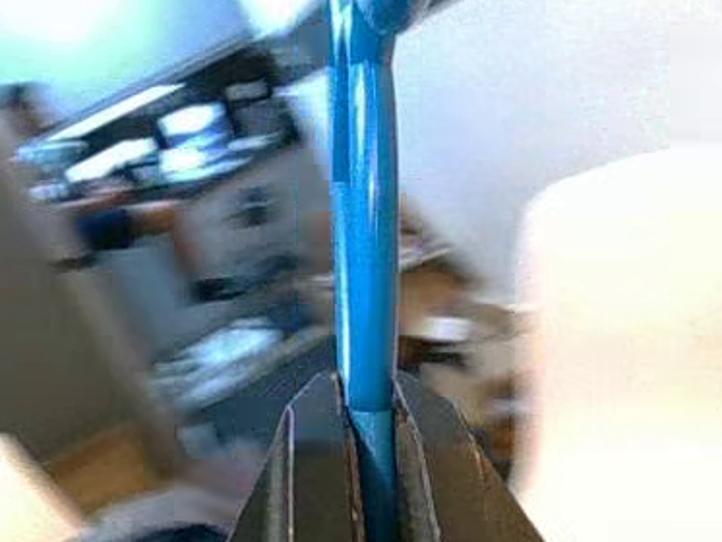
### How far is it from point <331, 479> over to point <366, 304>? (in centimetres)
2.3

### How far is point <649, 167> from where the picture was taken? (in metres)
0.850

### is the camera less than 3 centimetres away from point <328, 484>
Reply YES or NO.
NO

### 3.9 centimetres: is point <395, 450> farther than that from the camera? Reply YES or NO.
YES

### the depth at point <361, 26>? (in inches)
3.8

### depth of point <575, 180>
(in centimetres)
88.5

